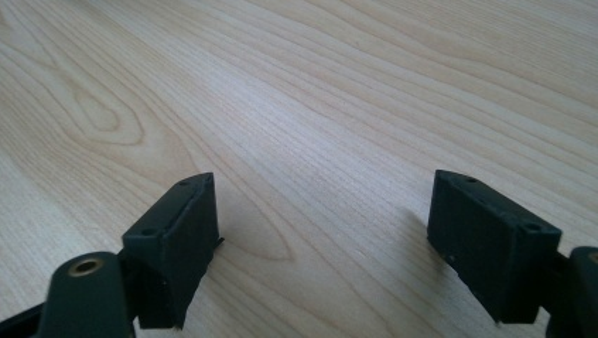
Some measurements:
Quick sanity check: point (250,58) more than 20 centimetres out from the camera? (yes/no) no
